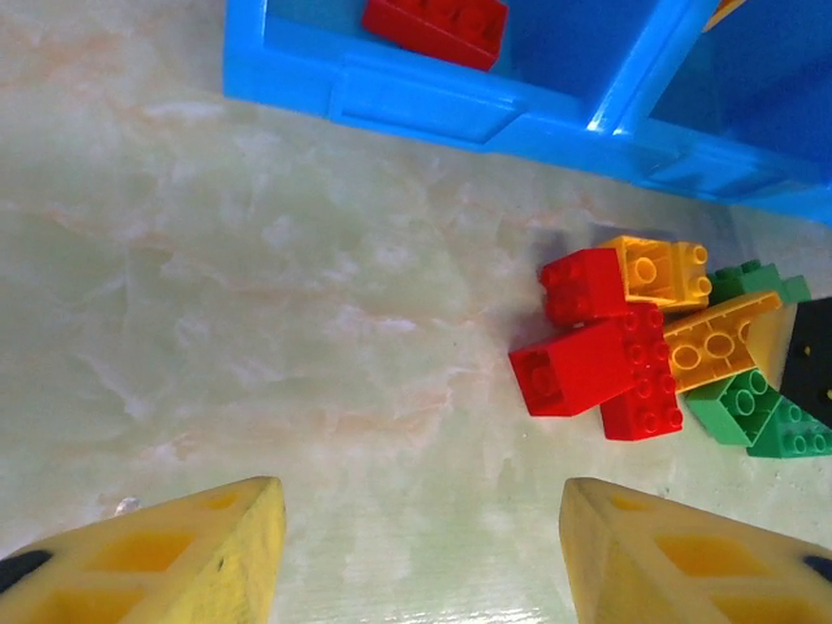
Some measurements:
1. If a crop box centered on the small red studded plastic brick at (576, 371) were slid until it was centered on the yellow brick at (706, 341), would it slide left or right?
right
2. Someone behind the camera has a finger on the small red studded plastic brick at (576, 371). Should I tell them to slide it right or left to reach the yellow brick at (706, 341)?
right
